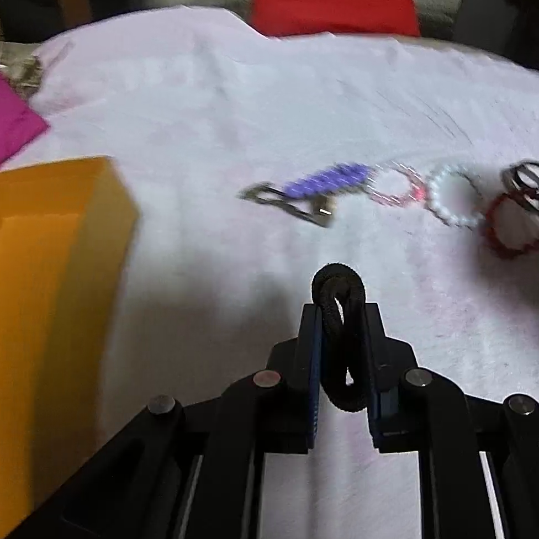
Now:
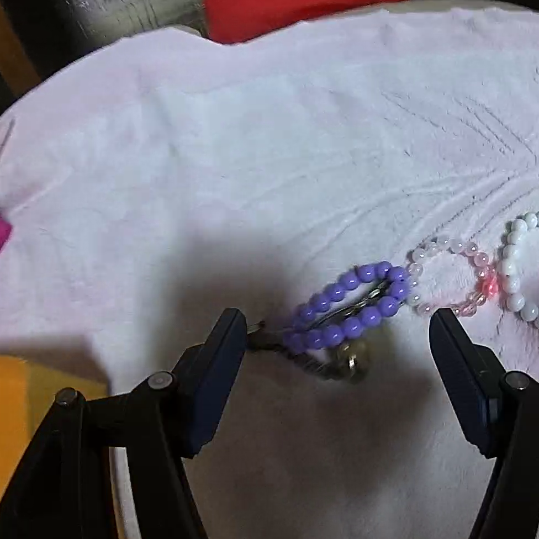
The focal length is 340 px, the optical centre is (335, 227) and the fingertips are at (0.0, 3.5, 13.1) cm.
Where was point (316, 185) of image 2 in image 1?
[320, 127]
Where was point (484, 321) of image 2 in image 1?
[412, 211]
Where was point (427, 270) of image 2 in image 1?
[381, 177]
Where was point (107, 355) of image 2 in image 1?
[143, 197]
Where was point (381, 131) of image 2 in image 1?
[371, 111]
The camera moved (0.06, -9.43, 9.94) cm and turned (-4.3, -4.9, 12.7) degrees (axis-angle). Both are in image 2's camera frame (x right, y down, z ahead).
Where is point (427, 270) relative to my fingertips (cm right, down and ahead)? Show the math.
In image 1: (381, 177)
Lens distortion: small
With the camera's turn undone = (381, 177) rotated by (4.3, 4.9, -12.7) degrees = (396, 137)
Disparity in y = 137 - 270 = -133 px
Pixels from centre = 137 - 227 = -90 px
Depth = (focal length * move down - pixels from centre * move ahead) / disparity = (340 * (-9.43) - (-90) * 9.94) / (-133) = (-3206.2 - (-894.6)) / (-133) = -2311.6 / (-133) = 17.4 cm
Right of the camera ≈ 4.9 cm
Down from the camera ≈ 2.3 cm
From the fingertips = (right, down, depth) - fingertips = (4.9, 2.3, 17.4) - (0.0, 3.5, 13.1) = (4.9, -1.2, 4.3) cm
Would closing now pinch that exact spot? no
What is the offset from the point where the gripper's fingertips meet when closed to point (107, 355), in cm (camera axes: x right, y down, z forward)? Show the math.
In image 1: (143, 197)
Lens distortion: too large to triangulate
Estimated depth ≈ 17.6 cm
Right of the camera ≈ -15.0 cm
Down from the camera ≈ 8.5 cm
From the fingertips = (right, down, depth) - fingertips = (-15.0, 8.5, 17.6) - (0.0, 3.5, 13.1) = (-15.0, 5.0, 4.5) cm
Would closing now pinch that exact spot? no
